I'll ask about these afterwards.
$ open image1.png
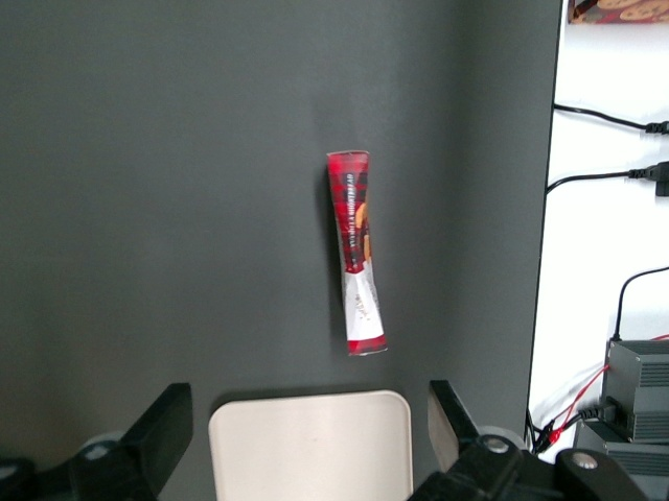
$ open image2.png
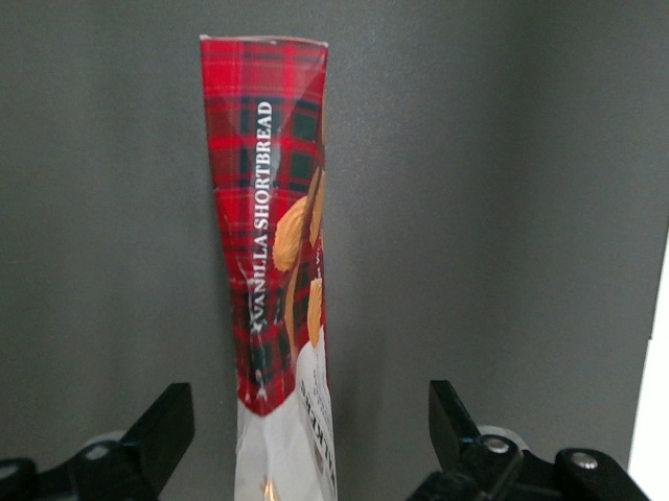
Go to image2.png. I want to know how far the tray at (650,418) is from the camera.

11.1 inches or so.

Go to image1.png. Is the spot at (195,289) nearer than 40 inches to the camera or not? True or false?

true

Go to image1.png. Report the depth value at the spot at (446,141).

Roughly 19.9 inches.

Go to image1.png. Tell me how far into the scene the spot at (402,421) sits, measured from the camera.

21.8 inches, roughly.

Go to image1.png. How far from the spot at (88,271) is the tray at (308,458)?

It comes to 15.0 inches.

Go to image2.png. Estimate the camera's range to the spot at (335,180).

Approximately 9.4 inches.

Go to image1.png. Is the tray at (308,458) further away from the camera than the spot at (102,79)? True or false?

true

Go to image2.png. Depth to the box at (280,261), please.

5.2 inches from the camera.

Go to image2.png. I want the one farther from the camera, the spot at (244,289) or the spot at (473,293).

I think the spot at (473,293).

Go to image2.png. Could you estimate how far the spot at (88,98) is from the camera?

Maybe 8.6 inches.

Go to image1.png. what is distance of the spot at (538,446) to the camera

Somewhere near 22.3 inches.

